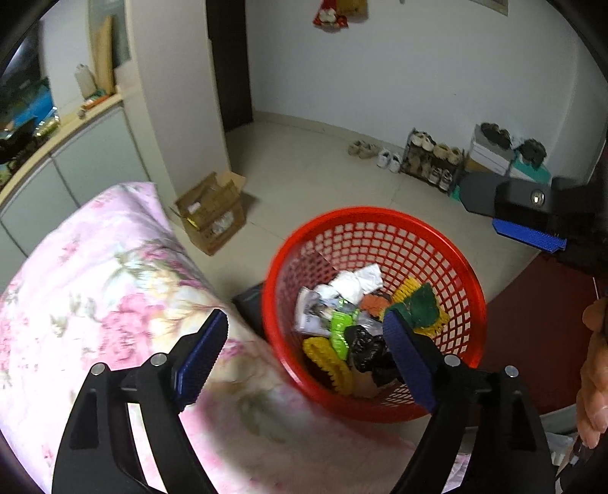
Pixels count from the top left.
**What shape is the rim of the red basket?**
The rim of the red basket is round.

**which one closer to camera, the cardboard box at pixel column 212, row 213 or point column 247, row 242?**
The cardboard box at pixel column 212, row 213.

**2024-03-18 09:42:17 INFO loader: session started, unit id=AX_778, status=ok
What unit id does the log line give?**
AX_778

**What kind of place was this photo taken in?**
It looks like a room in a home, with a pale, shiny floor and white walls.

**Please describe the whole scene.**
A red plastic basket holding crumpled, mixed-colour items sits beside a surface covered with a floral cloth. Behind it are an open cardboard box on the floor and a small rack of shoes near a white wall. Dark gripper parts show along the edges of the view, and someone's fingers are visible at the right.

